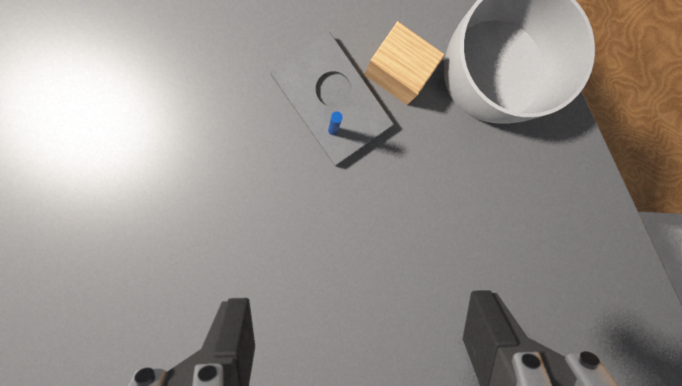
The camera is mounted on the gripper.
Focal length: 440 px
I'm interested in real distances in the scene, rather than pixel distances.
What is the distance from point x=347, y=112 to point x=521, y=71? about 13.4 cm
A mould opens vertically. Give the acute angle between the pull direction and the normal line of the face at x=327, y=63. about 0°
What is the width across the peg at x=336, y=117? about 0.7 cm
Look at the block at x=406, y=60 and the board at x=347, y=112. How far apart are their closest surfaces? about 0.5 cm
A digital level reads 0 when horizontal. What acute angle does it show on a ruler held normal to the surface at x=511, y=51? about 90°
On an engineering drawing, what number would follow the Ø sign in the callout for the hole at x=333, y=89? about 2.5 cm
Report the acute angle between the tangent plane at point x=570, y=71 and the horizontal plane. about 87°
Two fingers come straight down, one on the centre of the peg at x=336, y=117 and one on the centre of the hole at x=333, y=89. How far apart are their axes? about 2.9 cm
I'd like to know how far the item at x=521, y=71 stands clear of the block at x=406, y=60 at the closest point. about 0.5 cm
